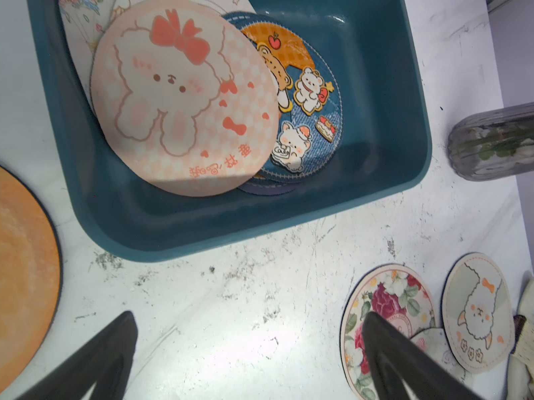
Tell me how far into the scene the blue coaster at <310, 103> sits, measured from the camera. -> Estimated at 27.6 centimetres.
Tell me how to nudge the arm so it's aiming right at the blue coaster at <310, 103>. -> Move 6.9 centimetres right and 6.0 centimetres up.
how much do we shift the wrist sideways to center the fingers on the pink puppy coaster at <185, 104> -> It comes to 6.8 centimetres left.
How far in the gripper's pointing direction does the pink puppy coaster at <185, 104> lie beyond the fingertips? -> 17.6 centimetres forward.
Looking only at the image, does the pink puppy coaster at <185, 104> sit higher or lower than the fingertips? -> The pink puppy coaster at <185, 104> is higher in the image.
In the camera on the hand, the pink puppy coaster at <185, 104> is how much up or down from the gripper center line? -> Shift 6.4 centimetres up to line up.
